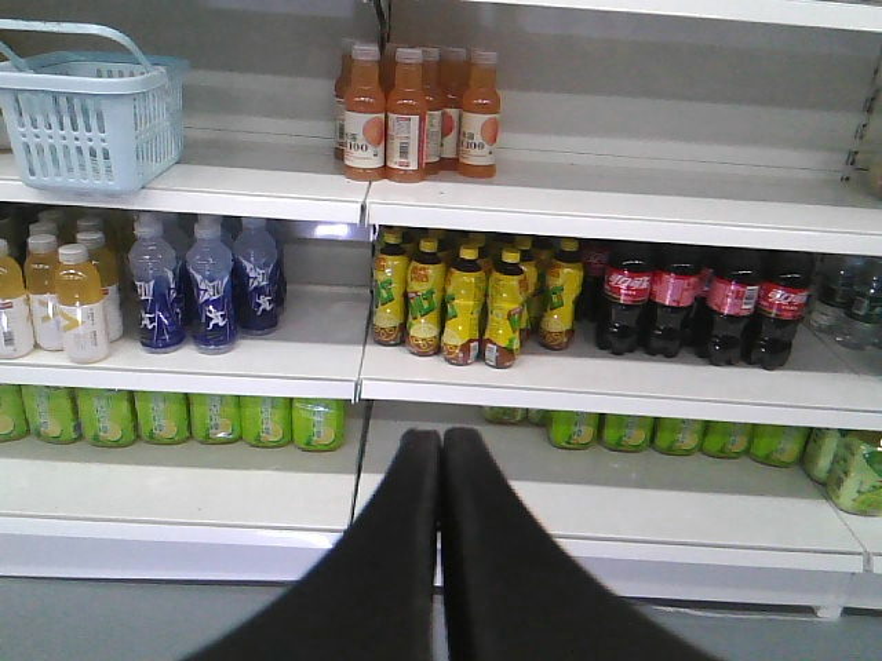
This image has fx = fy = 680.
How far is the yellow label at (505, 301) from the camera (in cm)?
116.6
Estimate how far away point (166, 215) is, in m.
1.093
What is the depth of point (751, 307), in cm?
117.4
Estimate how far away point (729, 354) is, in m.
1.208
